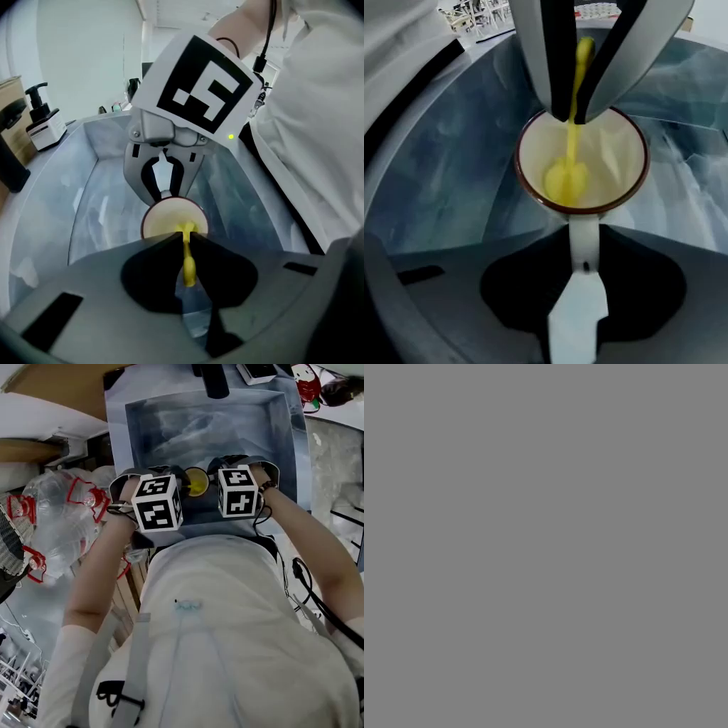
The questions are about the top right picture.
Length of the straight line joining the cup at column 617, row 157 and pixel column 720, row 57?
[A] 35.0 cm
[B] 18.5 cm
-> B
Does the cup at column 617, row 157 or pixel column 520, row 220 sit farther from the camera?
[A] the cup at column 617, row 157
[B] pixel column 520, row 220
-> B
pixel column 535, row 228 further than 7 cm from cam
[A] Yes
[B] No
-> A
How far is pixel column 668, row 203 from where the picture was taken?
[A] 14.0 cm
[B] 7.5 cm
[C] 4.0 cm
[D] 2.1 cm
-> A
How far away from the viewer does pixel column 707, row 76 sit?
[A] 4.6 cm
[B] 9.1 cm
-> B
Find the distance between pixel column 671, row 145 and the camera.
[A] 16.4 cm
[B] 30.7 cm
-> A
